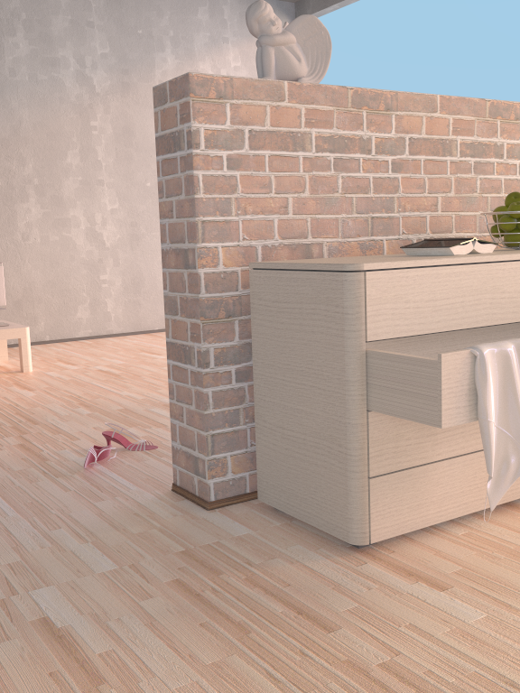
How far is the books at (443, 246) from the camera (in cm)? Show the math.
Edge pixels: (402, 248), (496, 245)
Physical span: about 23.5 cm
Span in pixels = sqrt((496 - 402)^2 + (248 - 245)^2) = 94 px
Focal length: about 800 px
Depth = focal length * physical span / span in pixels = 800 * 23.5 / 94 = 200.0 cm
